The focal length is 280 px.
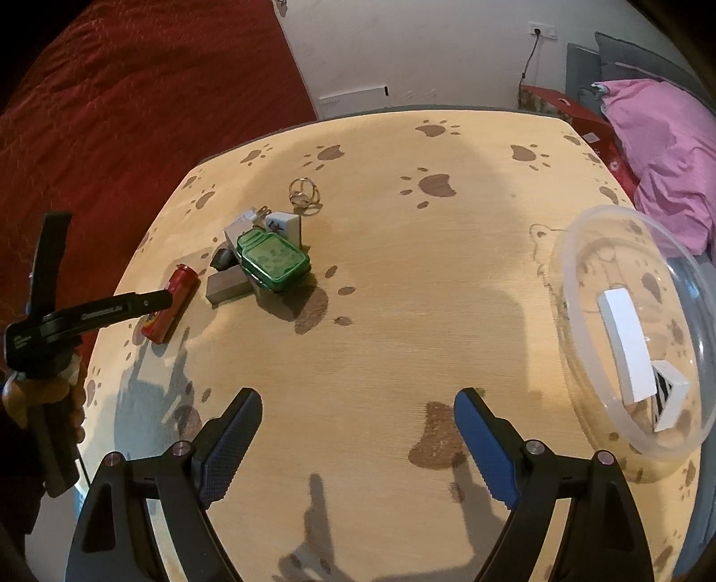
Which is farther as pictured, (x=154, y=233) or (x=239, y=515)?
(x=154, y=233)

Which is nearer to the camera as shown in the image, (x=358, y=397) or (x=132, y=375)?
(x=358, y=397)

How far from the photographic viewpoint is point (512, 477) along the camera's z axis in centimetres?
6.0

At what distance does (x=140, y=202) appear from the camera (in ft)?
1.266

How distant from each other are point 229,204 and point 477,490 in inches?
16.50

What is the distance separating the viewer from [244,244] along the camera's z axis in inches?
8.35

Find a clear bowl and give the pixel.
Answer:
(577, 250)

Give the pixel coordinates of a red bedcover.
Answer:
(134, 112)

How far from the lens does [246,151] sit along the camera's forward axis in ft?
1.394

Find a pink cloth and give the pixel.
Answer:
(662, 148)

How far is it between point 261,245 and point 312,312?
2.79 inches

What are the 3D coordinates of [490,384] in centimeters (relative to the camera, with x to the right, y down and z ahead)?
(8.6, 4.5, 16.3)

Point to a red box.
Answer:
(559,103)

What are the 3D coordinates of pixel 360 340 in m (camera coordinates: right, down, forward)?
(0.001, 0.017, 0.199)

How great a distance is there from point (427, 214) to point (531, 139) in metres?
0.239

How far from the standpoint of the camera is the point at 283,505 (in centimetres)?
15.4

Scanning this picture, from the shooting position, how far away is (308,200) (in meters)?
0.285

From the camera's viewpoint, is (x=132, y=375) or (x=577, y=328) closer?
(x=577, y=328)

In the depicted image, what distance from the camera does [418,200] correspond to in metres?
0.252

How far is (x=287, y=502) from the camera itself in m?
0.155

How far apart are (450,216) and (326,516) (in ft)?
0.861
